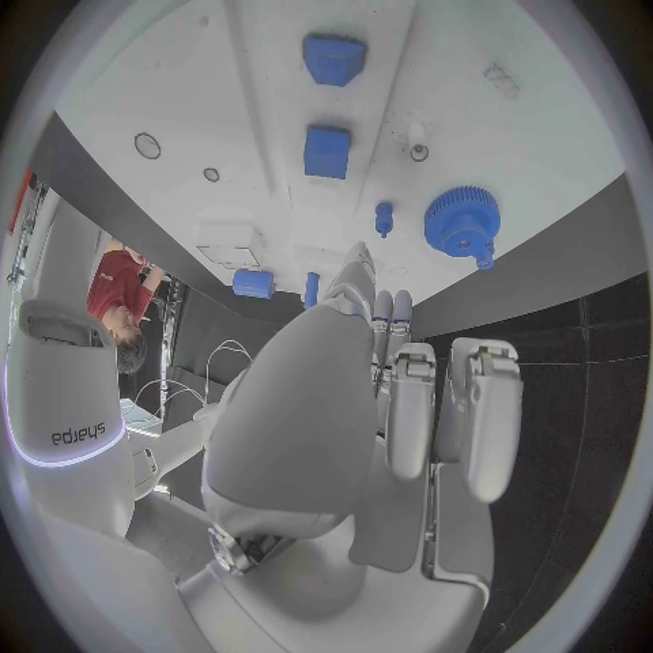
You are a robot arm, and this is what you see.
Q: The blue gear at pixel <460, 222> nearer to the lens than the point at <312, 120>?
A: nope
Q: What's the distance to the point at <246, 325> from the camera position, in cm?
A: 104.3 cm
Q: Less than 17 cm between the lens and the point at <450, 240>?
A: yep
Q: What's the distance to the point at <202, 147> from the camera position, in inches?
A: 3.0 in
